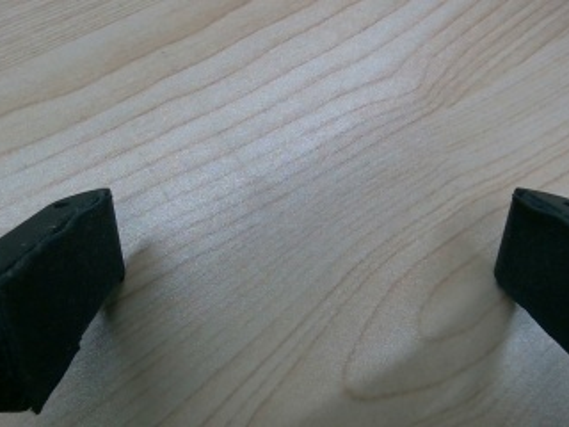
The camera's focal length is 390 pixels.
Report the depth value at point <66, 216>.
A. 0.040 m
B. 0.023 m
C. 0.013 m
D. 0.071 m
D
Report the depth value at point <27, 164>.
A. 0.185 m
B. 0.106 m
B
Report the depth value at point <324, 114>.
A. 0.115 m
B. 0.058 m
A
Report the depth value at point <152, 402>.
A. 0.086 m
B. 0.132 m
A
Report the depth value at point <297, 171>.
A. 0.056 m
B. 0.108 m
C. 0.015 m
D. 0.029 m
B
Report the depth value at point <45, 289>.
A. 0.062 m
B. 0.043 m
A
